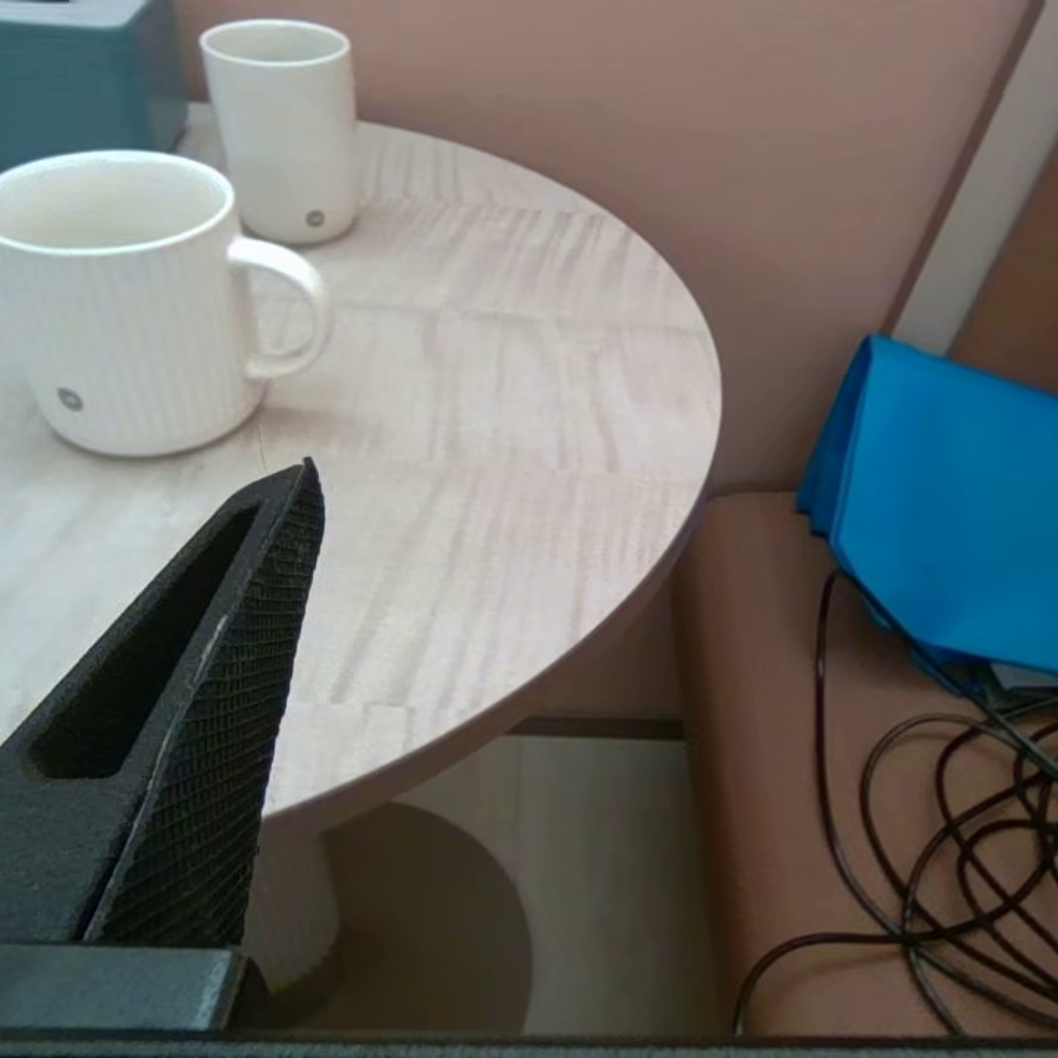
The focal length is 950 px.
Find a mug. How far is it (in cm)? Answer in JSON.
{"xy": [121, 300], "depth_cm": 33.2}
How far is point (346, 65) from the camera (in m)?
0.487
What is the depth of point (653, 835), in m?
1.041
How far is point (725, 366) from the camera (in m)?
0.858
